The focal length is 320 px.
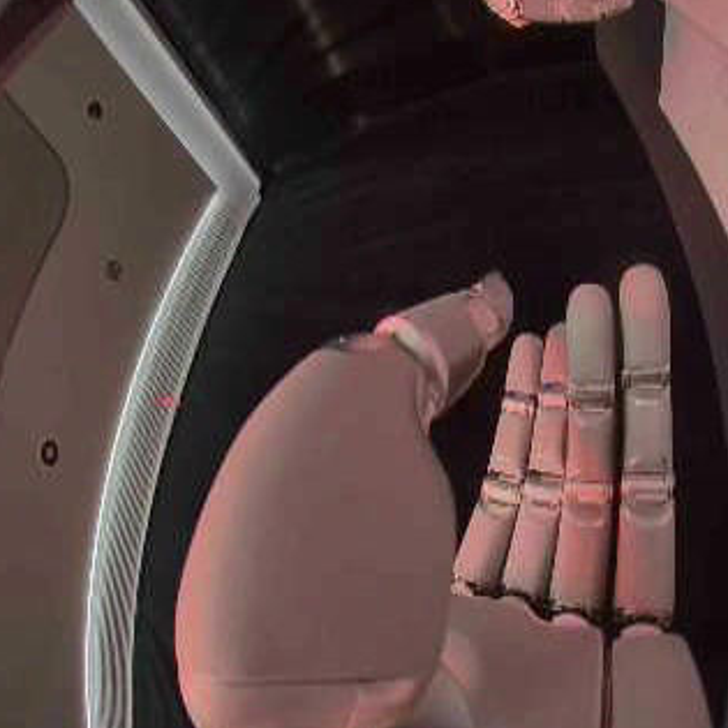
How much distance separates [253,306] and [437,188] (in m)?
0.861

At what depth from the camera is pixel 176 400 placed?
58.75 inches

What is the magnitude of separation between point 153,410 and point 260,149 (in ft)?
4.097

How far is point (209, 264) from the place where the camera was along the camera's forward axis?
1.625m

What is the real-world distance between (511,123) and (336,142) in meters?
0.961

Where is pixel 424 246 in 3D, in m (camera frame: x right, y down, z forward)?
(0.170, -0.284, 0.899)

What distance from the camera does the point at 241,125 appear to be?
5.044 ft

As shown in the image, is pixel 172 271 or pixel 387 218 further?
pixel 172 271

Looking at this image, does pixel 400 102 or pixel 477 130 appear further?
pixel 400 102

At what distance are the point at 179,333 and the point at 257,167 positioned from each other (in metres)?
0.897

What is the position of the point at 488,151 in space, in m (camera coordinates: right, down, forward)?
(0.379, -0.577, 0.894)

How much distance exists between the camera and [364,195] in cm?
118.6

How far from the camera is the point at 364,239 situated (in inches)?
42.28

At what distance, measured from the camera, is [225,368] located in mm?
1323

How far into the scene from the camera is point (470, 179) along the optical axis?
895 mm

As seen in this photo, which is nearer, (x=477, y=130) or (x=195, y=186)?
(x=477, y=130)

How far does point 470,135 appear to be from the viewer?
98.4 centimetres

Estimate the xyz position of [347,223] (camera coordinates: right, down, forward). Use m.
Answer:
(-0.072, -0.432, 1.172)

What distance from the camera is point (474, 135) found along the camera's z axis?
0.970 meters

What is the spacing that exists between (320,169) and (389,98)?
441 mm

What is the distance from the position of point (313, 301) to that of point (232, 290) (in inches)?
27.26
